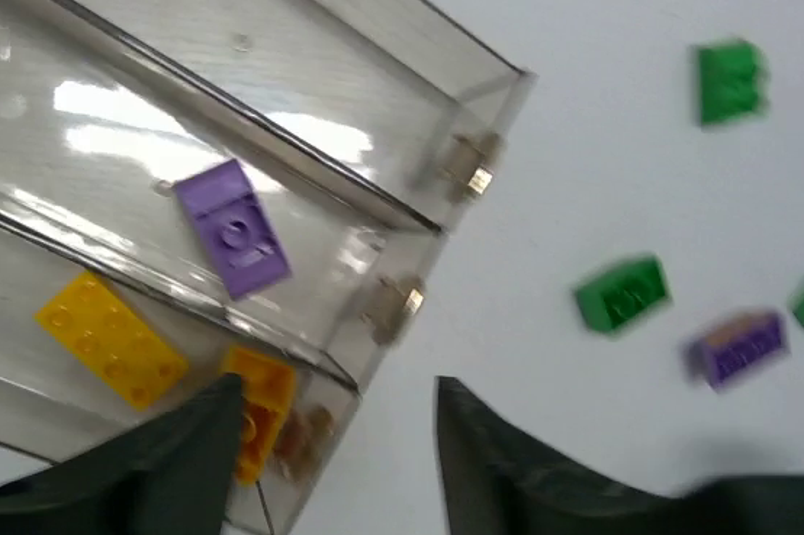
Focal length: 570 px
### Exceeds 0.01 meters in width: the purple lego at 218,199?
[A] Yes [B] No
[A] Yes

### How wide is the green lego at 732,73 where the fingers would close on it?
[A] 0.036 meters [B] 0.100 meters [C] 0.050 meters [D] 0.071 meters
[A] 0.036 meters

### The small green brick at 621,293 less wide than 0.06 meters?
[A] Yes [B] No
[A] Yes

